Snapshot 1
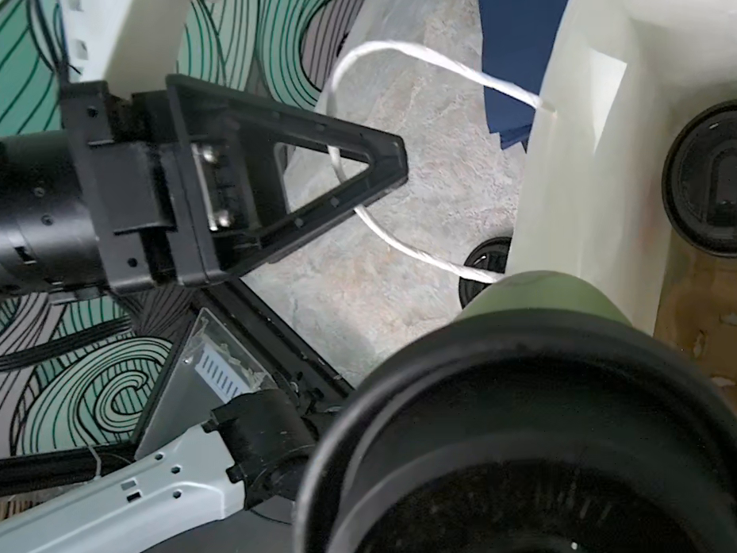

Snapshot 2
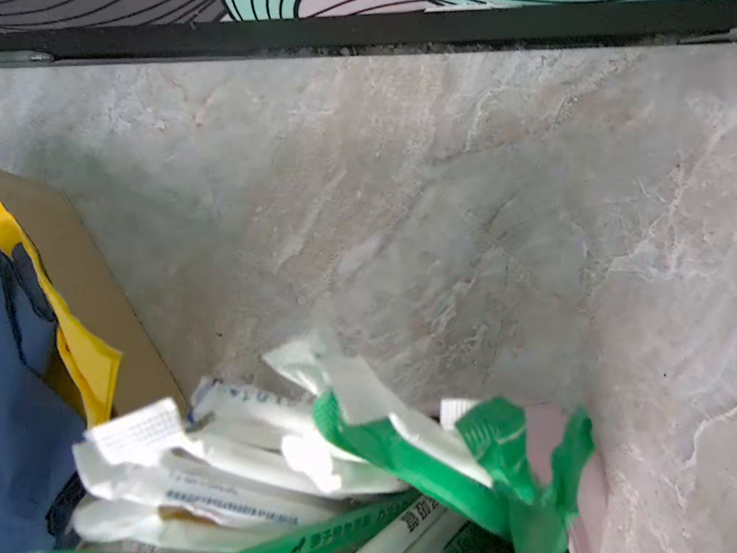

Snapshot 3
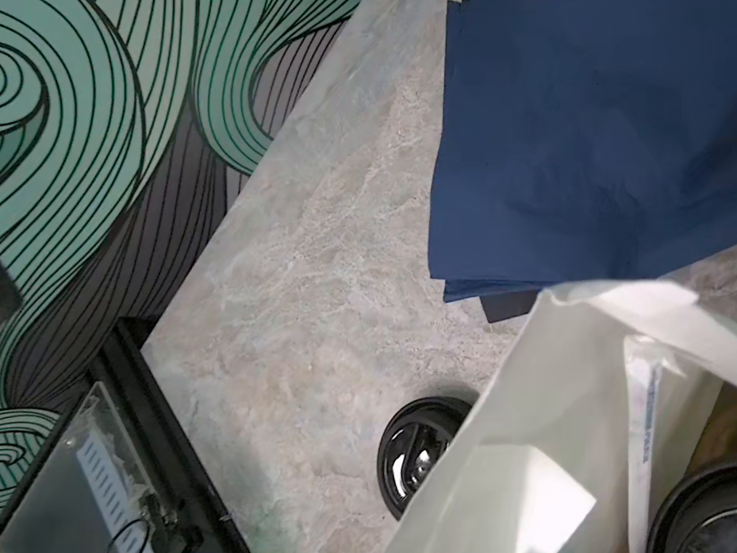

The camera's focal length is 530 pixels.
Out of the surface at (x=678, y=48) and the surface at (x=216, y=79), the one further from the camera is the surface at (x=216, y=79).
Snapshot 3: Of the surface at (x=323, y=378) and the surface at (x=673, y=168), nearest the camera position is the surface at (x=673, y=168).
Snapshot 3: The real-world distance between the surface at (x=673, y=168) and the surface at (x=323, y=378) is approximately 327 mm.
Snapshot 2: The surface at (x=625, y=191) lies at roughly 288 mm from the camera.
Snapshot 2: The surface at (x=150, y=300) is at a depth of 418 mm.
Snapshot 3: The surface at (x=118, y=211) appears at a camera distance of 619 mm.
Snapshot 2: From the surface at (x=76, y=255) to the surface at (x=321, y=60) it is 196 mm.
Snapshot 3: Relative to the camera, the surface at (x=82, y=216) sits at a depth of 606 mm.
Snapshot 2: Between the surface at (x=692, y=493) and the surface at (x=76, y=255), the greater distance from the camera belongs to the surface at (x=76, y=255).
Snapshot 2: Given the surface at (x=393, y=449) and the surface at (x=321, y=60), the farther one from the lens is the surface at (x=321, y=60).
